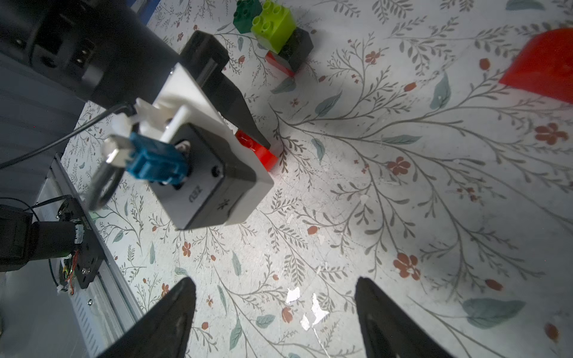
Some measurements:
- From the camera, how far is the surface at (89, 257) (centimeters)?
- Close to 36.1 centimeters.
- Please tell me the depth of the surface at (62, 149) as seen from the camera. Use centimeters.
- It's about 54.0 centimeters away.
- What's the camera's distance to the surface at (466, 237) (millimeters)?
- Maybe 147 millimeters.
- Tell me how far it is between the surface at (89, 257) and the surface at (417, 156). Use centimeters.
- About 51.8 centimeters.
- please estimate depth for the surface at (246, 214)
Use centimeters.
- Around 10.9 centimeters.
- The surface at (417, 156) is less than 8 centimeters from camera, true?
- no
